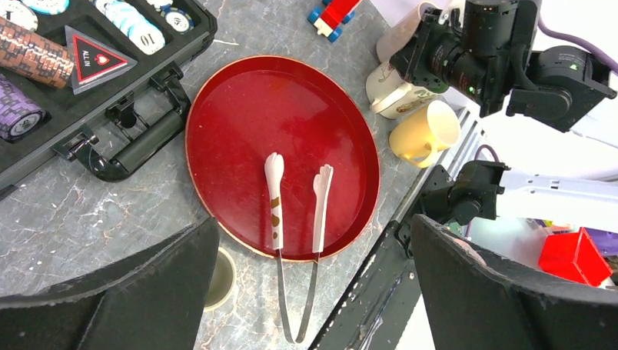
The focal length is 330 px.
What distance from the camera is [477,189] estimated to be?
480 mm

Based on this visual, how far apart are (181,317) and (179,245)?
0.024 metres

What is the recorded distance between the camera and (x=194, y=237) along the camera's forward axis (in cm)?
11.8

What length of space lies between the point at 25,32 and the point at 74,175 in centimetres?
13.7

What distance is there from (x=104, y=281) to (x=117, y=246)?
0.324 meters

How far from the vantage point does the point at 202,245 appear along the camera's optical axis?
12.7 cm

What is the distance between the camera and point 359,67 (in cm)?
62.2

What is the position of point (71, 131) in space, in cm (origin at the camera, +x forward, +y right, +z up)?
(31.7, -22.4, 4.1)

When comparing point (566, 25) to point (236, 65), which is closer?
point (236, 65)

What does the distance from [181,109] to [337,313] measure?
0.339m

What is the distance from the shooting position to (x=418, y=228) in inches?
5.26

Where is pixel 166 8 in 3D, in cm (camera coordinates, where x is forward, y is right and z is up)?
(41.2, -17.5, 20.4)

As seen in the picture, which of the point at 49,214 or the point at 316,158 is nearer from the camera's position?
the point at 49,214

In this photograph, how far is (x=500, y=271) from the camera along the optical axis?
0.264ft

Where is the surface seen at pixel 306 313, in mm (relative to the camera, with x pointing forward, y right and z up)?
(435, -3, -182)

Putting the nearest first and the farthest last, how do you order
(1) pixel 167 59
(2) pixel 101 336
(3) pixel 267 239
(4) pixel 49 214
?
(2) pixel 101 336, (4) pixel 49 214, (1) pixel 167 59, (3) pixel 267 239

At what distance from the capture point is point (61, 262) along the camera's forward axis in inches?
12.91

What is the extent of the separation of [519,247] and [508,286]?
2.604 feet

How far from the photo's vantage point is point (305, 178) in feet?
1.618

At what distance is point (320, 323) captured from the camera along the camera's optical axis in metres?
0.445

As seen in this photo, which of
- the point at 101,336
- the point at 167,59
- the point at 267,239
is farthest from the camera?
the point at 267,239

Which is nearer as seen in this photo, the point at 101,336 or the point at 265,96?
the point at 101,336

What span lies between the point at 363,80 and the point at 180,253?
1.860 feet
